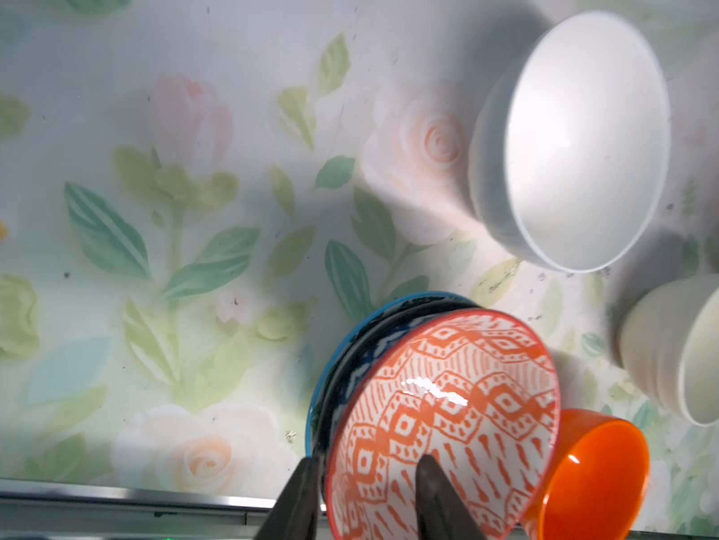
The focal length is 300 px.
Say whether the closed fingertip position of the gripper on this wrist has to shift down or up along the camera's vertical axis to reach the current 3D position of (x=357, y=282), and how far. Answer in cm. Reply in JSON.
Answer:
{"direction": "up", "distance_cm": 4.8}

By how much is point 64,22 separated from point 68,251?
92mm

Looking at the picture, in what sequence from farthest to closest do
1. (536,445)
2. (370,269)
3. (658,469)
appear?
(658,469) > (370,269) > (536,445)

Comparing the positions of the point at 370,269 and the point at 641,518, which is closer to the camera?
the point at 370,269

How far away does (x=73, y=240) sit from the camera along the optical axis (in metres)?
0.146

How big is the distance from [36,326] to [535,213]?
0.945ft

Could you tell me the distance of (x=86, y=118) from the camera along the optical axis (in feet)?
0.473

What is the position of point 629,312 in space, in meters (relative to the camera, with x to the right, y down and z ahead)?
(0.246, 0.037, 0.266)

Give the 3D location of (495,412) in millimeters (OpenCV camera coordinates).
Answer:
(69, 68, 148)

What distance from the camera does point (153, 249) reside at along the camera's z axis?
0.512 ft

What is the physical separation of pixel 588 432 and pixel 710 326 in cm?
16.8

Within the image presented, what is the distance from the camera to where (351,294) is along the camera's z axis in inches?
7.44

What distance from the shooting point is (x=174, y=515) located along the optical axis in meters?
0.179

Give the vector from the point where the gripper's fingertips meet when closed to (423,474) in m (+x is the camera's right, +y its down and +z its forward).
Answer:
(0.015, -0.003, -0.011)

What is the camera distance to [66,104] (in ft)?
0.464

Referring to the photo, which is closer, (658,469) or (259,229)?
(259,229)

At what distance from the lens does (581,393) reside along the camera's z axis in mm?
264

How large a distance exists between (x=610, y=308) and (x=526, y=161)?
16.0cm

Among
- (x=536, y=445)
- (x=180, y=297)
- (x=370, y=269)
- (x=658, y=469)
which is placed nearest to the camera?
(x=536, y=445)

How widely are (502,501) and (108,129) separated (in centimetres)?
24.5

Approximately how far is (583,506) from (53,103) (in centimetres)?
41.5

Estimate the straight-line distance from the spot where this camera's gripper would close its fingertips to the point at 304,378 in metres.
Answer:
0.100

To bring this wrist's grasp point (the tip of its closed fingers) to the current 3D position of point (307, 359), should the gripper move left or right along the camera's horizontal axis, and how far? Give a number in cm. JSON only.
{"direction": "left", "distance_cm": 3.5}

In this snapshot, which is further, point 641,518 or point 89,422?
point 641,518

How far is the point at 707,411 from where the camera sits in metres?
0.241

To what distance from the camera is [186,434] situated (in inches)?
6.63

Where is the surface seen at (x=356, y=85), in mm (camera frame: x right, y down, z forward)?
(-1, -97, 177)
